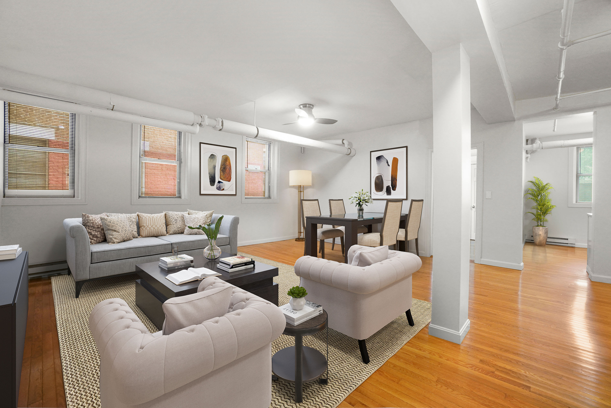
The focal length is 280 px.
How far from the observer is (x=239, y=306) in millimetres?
1280

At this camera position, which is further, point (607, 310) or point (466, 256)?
point (607, 310)

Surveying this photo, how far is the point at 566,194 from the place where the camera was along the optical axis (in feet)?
21.4

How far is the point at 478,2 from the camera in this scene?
1.84 meters

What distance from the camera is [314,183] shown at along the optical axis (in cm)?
725

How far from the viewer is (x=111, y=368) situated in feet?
2.82

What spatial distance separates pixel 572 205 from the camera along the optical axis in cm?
645

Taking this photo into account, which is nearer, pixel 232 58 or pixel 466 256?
pixel 466 256

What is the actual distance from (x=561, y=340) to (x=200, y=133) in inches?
227

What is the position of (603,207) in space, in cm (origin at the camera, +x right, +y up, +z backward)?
(402, -5, -372)

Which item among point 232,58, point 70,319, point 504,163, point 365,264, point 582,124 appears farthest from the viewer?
point 582,124

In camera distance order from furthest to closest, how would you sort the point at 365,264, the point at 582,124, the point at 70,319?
the point at 582,124 > the point at 70,319 > the point at 365,264

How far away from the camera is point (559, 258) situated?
5184 mm

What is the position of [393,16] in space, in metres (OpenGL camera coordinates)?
(0.71, 1.51, -2.23)

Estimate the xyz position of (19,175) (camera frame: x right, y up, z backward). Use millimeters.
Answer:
(-3843, 387, -3705)

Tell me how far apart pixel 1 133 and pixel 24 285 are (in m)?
2.69

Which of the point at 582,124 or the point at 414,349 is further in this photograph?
the point at 582,124

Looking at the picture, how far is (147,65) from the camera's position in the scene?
306cm

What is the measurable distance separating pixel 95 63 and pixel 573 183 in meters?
9.25

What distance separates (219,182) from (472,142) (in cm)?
483

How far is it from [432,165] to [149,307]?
5005 millimetres

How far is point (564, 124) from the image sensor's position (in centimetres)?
552

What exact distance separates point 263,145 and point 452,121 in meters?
5.10
